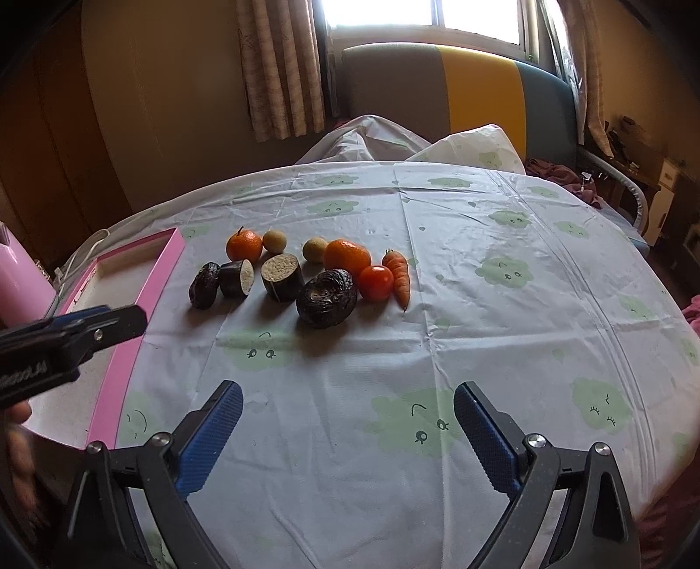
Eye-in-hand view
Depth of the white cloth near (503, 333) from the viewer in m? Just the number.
0.179
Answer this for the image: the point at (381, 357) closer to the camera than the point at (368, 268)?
yep
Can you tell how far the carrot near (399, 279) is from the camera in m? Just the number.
0.213
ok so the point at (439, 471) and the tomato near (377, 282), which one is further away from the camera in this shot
tomato near (377, 282)
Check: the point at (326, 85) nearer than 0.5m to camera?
nope
